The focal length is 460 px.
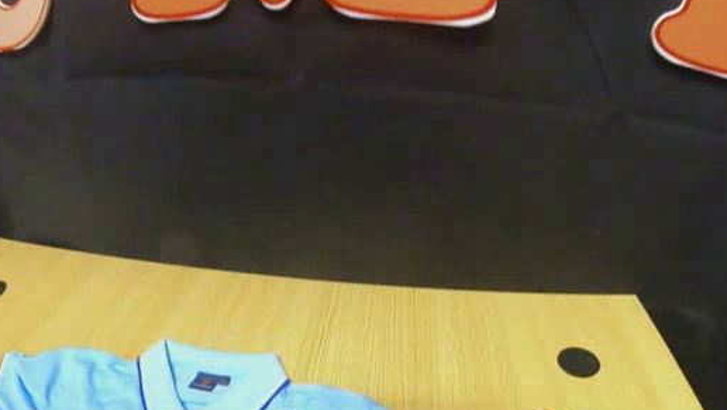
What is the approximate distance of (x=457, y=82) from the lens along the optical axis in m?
0.40

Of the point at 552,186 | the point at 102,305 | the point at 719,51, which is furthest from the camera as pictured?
the point at 102,305

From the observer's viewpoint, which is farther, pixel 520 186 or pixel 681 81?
pixel 520 186

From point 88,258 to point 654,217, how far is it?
0.81 metres

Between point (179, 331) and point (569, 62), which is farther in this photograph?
point (179, 331)

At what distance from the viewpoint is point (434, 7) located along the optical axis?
35.3 cm

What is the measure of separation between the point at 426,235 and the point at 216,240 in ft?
0.90

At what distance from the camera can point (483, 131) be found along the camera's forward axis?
42.7 centimetres

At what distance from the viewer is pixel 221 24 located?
0.39 m

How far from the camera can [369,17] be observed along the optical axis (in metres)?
0.37

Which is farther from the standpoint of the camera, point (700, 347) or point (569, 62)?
point (700, 347)

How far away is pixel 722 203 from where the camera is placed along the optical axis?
420 mm

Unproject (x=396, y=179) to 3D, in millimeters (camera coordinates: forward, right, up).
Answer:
(479, 35, 31)

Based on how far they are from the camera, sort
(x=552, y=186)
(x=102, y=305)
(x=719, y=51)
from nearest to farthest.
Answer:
(x=719, y=51), (x=552, y=186), (x=102, y=305)

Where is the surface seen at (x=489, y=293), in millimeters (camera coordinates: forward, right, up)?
(569, 166, -133)

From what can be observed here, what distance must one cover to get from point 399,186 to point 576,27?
0.854ft

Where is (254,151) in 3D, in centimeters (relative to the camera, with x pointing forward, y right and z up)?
(47.8, -11.9, 6.6)

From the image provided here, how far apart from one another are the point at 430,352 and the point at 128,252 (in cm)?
46.4

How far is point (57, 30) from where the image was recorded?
1.320ft

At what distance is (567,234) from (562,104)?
7.40 inches

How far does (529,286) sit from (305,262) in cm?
29.6

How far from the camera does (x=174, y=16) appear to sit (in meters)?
0.38

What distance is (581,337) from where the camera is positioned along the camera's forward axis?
0.47 m
